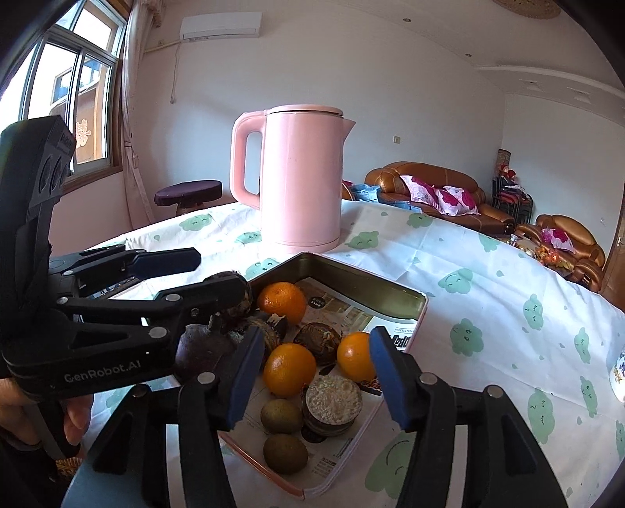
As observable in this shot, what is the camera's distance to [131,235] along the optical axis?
0.341 m

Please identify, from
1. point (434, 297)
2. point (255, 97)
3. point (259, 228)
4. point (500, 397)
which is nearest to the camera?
point (500, 397)

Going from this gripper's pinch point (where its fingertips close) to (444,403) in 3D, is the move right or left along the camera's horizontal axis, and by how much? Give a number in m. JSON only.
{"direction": "right", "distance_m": 0.041}

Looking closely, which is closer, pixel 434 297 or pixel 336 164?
pixel 434 297

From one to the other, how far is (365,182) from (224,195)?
1.553 m

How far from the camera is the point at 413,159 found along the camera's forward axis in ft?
8.771

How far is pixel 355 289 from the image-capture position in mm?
264

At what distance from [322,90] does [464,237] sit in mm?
2463

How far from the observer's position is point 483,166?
3036 mm

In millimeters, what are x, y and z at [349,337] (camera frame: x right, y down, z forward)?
(27, 53, 182)

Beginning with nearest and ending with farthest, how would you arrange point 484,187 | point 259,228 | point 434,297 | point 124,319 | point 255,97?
point 124,319
point 434,297
point 259,228
point 255,97
point 484,187

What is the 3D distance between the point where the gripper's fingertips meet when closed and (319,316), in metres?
0.118

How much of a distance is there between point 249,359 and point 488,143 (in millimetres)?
4605

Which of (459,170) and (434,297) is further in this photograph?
(459,170)

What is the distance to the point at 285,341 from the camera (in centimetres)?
21.0

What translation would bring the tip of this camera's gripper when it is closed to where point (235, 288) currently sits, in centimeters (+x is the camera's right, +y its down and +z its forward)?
(-5.2, -2.4, 1.8)

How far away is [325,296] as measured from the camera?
0.899ft

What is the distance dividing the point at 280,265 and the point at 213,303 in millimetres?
124

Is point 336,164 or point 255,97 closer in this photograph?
point 336,164

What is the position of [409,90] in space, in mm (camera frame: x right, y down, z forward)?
(1174, -2233, 2203)

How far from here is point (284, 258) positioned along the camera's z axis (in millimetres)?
357

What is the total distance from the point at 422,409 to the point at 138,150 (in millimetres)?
2708

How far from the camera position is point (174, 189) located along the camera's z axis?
5.633 ft

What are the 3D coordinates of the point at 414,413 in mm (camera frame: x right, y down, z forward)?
(32, 47, 63)

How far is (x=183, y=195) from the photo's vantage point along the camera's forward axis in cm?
160.8

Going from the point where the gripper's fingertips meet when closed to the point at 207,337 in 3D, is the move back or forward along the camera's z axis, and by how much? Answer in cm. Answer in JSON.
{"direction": "forward", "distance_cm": 2.1}

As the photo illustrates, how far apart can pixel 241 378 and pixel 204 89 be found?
2588 mm
